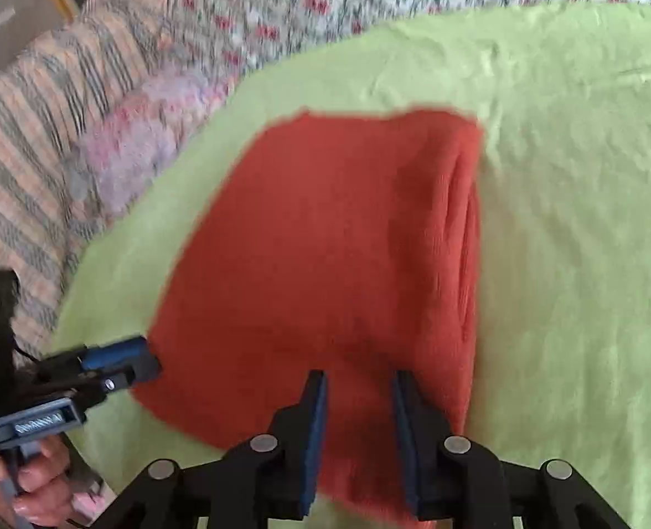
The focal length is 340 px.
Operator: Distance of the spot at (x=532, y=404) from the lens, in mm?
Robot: Approx. 107 mm.
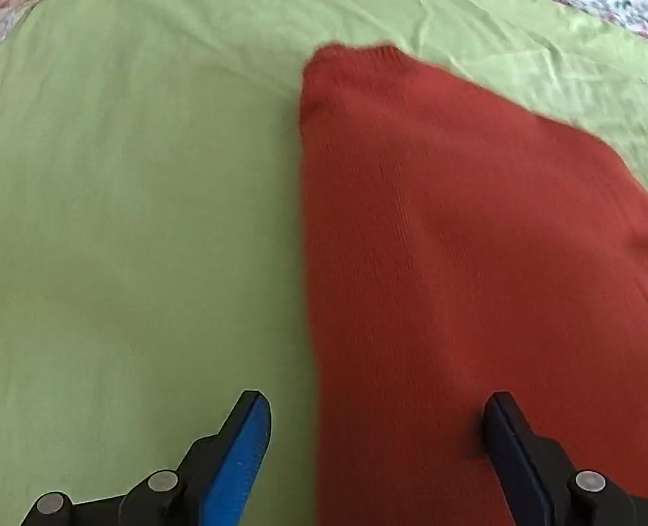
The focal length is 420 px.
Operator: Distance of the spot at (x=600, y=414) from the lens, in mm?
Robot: Approx. 124 mm.
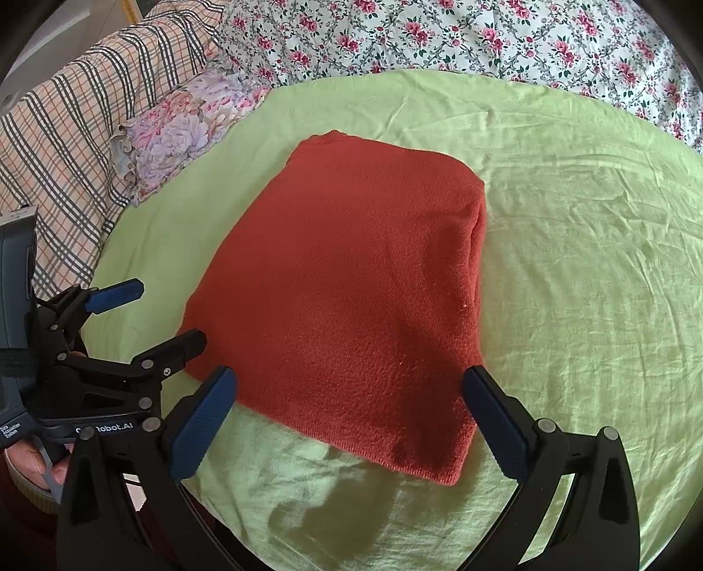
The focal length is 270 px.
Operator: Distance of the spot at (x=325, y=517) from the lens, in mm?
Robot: Approx. 132 mm.
